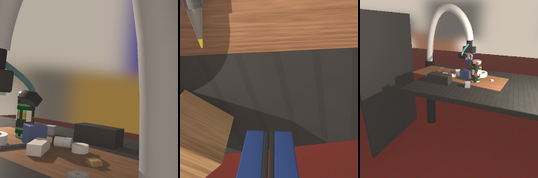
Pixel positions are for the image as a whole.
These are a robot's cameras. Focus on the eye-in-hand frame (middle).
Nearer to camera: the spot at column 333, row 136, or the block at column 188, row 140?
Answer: The block at column 188, row 140.
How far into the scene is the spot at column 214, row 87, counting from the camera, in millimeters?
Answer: The spot at column 214, row 87 sits about 144 millimeters away.
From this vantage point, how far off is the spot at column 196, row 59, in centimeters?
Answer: Roughly 13.1 centimeters.
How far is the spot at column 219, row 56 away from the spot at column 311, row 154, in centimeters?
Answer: ~119.8 centimeters
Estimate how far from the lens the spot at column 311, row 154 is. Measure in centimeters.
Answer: It's roughly 121.1 centimeters from the lens.
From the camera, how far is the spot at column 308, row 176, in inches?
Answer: 53.6 inches.
